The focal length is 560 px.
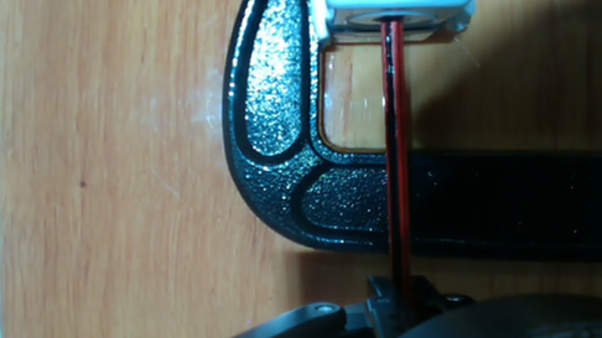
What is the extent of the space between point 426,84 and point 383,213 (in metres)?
0.06

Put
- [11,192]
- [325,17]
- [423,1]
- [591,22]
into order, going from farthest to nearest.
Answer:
[11,192], [591,22], [325,17], [423,1]

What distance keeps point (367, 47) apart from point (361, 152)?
48 mm

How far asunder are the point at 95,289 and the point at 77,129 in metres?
0.07

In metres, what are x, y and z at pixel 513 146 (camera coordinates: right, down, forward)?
(0.092, -0.010, 0.244)

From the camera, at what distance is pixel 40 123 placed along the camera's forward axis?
256mm

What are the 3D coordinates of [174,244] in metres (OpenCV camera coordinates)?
(-0.058, 0.035, 0.257)

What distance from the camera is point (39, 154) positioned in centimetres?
25.7

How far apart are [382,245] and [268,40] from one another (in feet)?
0.33

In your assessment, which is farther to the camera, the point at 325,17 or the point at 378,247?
the point at 378,247

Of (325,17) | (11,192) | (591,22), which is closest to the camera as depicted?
(325,17)

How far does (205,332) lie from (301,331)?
147 mm

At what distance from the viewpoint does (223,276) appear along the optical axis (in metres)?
0.26

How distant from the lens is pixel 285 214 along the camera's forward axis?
239mm

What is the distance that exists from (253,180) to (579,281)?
0.492 ft

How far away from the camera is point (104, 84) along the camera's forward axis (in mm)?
252

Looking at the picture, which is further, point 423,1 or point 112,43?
point 112,43

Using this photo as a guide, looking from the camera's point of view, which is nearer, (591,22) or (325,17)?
(325,17)

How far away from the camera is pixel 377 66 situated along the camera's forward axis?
244mm

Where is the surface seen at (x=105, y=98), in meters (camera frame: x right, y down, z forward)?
(-0.088, -0.032, 0.253)

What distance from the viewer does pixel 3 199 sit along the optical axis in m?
0.26

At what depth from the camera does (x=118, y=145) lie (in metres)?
0.25

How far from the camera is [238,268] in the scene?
256 millimetres
